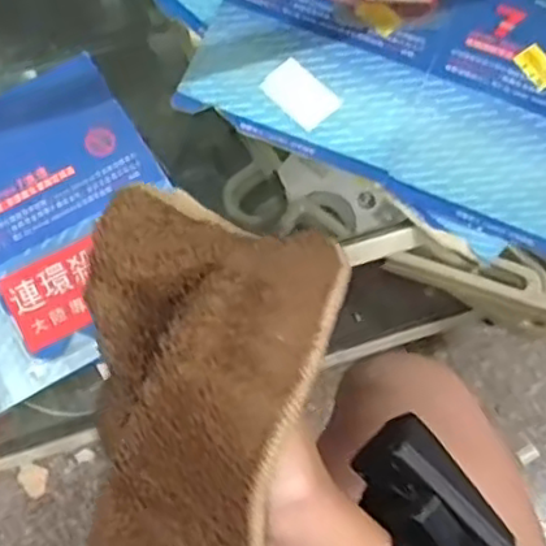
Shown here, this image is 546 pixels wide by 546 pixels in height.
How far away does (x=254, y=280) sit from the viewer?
0.29 m

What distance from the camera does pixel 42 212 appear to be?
1.263 feet

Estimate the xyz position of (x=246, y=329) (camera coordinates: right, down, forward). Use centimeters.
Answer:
(-1.1, 2.2, 29.2)

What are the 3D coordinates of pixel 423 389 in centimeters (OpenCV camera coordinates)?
(10.6, 8.5, 57.5)

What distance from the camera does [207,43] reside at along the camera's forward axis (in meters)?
0.43

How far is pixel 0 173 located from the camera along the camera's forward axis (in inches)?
15.34

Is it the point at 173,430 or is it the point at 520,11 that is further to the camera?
the point at 520,11

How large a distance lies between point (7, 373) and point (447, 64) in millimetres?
285

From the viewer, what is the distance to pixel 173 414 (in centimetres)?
30.5

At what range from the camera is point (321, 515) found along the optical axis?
0.30 meters

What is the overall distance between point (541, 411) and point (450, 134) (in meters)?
0.54

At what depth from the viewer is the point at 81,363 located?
0.36m

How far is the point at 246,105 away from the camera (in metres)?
0.42

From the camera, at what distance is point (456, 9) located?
44.9cm

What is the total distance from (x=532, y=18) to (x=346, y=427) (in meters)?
0.30

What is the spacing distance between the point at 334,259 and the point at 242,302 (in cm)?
4.2

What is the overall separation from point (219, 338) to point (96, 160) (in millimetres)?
152

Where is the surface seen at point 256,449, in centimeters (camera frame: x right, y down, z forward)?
(-0.6, 6.4, 28.0)

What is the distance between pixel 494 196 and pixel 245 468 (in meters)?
0.21
